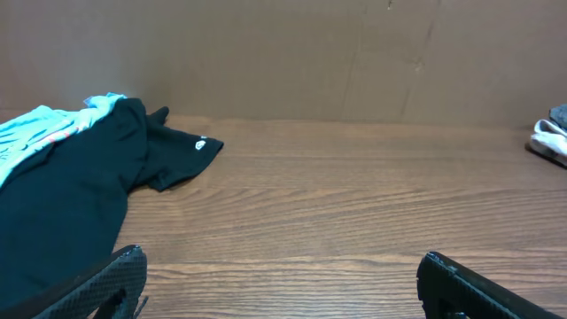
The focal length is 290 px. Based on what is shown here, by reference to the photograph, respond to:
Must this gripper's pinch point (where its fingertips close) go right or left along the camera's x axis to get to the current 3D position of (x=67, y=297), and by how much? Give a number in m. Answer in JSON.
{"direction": "left", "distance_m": 0.046}

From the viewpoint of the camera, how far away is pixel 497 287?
68 mm

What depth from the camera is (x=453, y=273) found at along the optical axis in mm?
77

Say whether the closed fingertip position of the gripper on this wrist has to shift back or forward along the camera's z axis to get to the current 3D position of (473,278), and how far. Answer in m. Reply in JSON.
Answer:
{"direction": "back", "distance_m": 0.023}

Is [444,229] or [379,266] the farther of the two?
[444,229]

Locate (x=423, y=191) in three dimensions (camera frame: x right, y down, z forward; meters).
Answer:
(0.211, 0.048, 0.437)

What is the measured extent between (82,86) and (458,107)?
0.796 m

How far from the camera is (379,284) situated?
286 millimetres

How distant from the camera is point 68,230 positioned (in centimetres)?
27.8

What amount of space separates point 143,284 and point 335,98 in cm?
56.9

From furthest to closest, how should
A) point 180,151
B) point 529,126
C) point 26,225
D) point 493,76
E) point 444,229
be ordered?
point 529,126
point 493,76
point 180,151
point 444,229
point 26,225

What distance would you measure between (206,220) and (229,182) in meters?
0.081

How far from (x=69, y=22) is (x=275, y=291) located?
1.758ft

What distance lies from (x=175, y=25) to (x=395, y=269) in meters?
0.502

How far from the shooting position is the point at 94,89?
1.770 feet

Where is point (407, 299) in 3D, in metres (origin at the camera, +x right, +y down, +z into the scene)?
(0.118, 0.134, 0.274)

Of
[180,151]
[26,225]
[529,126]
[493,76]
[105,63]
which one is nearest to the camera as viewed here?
[26,225]

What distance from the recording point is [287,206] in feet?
1.239

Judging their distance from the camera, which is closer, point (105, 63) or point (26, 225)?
point (26, 225)

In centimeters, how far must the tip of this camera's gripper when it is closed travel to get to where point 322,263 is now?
22.5

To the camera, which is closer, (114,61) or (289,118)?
(114,61)

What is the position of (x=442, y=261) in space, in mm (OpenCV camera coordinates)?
(46, 30, 83)

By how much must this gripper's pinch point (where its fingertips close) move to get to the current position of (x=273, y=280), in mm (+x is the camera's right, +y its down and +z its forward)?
(-10, 83, 184)

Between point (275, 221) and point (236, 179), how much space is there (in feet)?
0.334

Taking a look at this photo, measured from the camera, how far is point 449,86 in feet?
2.080

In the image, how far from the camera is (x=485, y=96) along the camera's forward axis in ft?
2.171

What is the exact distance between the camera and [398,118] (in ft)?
2.175
